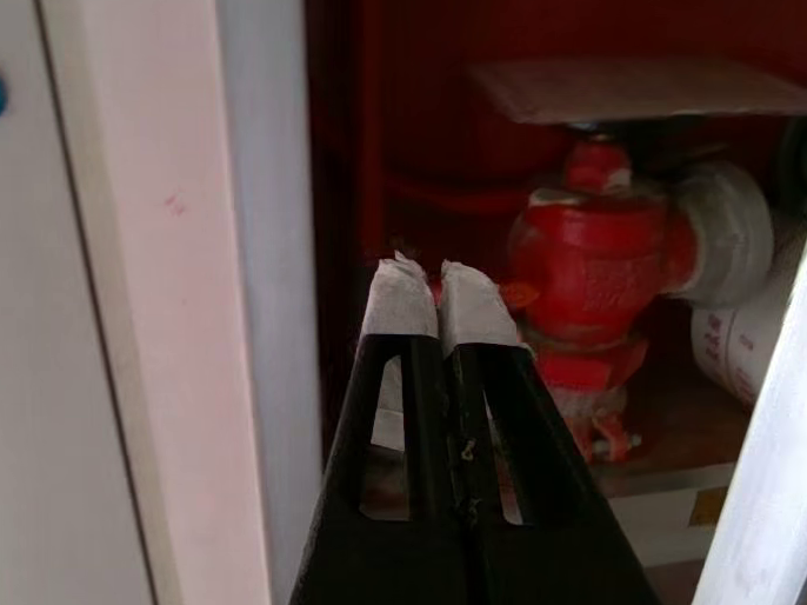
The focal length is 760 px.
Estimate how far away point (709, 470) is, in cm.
55.2
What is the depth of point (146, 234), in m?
0.569
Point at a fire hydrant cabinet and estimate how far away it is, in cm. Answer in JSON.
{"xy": [437, 33], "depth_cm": 52.3}
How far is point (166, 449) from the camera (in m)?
0.648
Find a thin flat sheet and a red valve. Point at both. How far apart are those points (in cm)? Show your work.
Thin flat sheet: pixel (648, 88), depth ≈ 47.4 cm
Red valve: pixel (589, 254), depth ≈ 49.7 cm
Difference in the image plane ≈ 10.7 cm
Depth difference = 49.7 - 47.4 = 2.3 cm
Straight-line distance = √(difference in the image plane² + depth difference²) = √(10.7² + 2.3²) = 10.9 cm
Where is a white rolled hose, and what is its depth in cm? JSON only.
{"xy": [741, 333], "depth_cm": 55.8}
